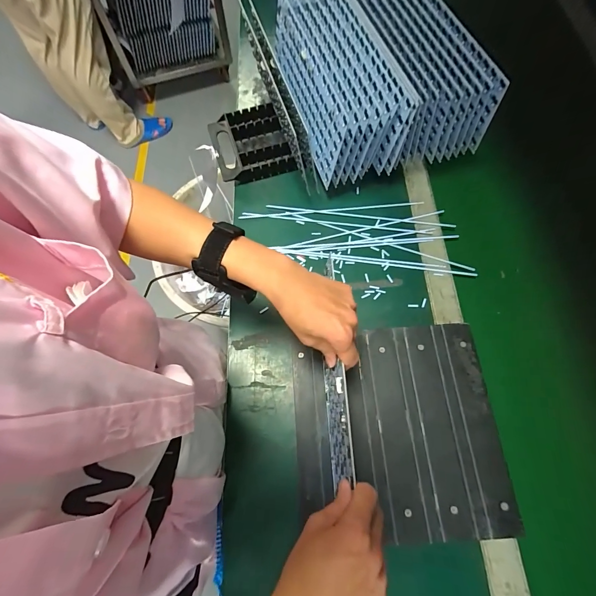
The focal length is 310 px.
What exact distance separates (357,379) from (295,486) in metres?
0.147

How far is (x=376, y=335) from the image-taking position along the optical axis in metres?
0.435

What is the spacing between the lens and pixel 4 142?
187 mm

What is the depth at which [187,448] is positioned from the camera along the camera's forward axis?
299 mm

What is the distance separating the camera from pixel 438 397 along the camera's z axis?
0.404m

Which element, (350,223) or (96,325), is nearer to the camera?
(96,325)

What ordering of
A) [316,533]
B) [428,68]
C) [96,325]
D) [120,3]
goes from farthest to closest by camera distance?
1. [120,3]
2. [428,68]
3. [316,533]
4. [96,325]

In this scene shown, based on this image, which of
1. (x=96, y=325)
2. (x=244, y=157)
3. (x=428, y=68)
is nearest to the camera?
(x=96, y=325)

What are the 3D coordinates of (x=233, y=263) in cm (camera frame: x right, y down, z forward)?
(-5.8, -3.1, 28.4)

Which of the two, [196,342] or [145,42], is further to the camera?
[145,42]

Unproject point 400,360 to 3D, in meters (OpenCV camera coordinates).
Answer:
(0.139, 0.084, 0.426)

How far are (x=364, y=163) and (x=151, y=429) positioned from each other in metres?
0.461

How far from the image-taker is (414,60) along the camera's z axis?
1.470ft

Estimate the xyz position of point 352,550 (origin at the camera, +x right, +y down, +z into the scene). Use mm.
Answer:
(39, 178, 222)

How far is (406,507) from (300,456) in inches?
5.27

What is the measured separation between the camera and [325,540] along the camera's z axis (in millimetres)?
229

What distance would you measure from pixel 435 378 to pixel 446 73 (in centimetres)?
42.3

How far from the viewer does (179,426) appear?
8.57 inches

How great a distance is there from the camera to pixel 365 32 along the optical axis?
47.1cm

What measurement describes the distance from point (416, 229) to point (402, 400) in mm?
274

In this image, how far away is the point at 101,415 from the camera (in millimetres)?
167

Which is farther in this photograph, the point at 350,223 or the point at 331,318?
the point at 350,223

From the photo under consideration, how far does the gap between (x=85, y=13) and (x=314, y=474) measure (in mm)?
1568
